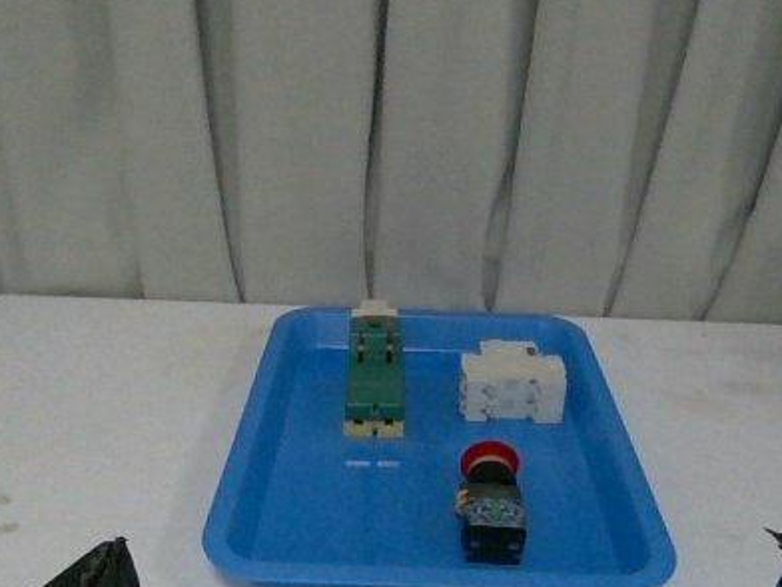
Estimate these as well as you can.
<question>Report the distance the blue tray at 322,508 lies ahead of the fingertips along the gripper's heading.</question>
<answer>~320 millimetres.</answer>
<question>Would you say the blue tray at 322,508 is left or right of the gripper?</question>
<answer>Left.</answer>
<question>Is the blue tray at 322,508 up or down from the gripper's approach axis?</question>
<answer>Down.</answer>
